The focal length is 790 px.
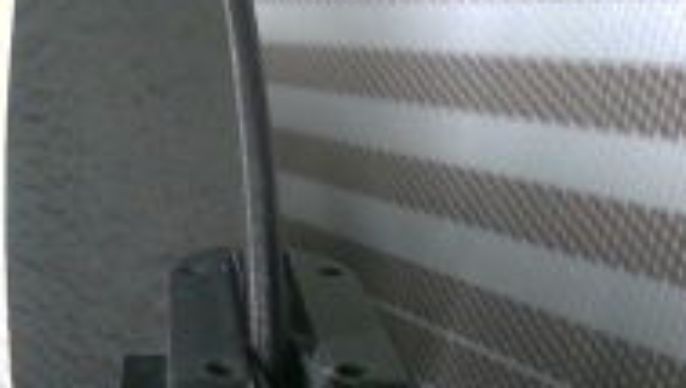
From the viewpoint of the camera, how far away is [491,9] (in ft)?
0.558

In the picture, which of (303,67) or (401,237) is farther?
(303,67)

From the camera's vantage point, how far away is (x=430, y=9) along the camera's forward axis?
182 mm

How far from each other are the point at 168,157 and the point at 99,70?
0.128 ft

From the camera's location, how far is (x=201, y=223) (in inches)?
5.47

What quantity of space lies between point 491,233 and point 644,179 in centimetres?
3.1

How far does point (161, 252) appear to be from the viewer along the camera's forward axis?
0.160 meters

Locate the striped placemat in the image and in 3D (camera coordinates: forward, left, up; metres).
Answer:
[637, 201], at (0.144, -0.048, -0.002)

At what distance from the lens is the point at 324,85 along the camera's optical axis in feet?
0.676

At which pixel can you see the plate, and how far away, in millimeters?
(132, 179), 170 millimeters

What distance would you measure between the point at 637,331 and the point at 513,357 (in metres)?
0.025

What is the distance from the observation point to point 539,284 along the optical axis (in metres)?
0.158

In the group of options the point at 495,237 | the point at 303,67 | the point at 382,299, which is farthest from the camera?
the point at 303,67

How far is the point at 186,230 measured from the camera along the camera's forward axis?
14.7cm

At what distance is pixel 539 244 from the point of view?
15.8 centimetres

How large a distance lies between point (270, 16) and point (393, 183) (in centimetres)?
7.0

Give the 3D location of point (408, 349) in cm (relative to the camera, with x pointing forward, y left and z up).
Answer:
(17.9, -1.4, -3.5)

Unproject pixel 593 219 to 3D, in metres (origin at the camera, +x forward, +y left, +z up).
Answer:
(0.150, -0.043, -0.005)
